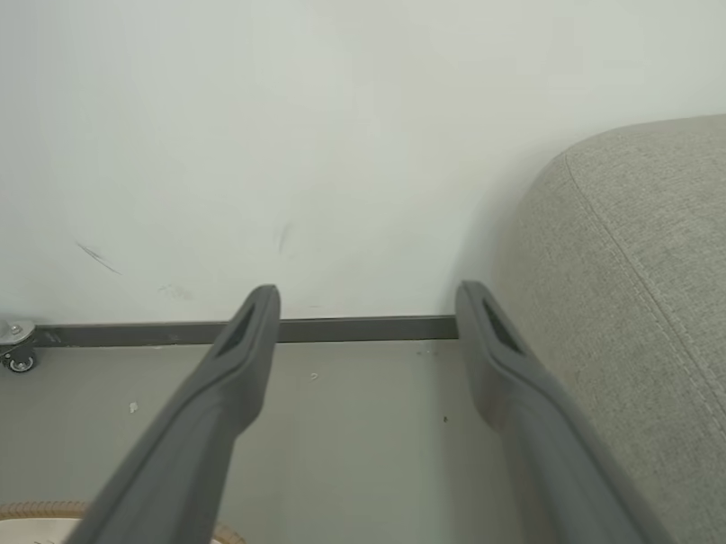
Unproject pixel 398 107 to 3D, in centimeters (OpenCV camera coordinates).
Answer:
(3.5, -15.4, 41.8)

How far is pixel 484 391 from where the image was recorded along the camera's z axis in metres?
0.087

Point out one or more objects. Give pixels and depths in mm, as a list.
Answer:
- small caster wheel [16, 363]: 641 mm
- black baseboard [344, 330]: 632 mm

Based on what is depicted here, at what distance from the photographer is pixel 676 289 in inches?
8.48

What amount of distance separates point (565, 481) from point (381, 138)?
0.410 m

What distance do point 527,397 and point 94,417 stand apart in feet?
2.185

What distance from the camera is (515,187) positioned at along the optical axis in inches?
18.33

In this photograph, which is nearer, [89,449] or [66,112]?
[66,112]

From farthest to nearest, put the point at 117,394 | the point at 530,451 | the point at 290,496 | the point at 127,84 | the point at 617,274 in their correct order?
the point at 117,394 > the point at 290,496 > the point at 127,84 > the point at 617,274 > the point at 530,451

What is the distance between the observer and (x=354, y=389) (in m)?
0.585

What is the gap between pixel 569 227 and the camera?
29.5 centimetres

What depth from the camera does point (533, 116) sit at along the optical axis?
16.35 inches

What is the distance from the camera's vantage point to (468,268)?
54.4cm

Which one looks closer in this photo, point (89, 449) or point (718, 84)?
point (718, 84)

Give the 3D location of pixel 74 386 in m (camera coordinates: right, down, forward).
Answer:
(-0.421, 0.167, 0.629)

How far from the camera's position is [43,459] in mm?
541

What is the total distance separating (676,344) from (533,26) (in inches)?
11.17

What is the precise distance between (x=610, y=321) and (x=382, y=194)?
288 mm
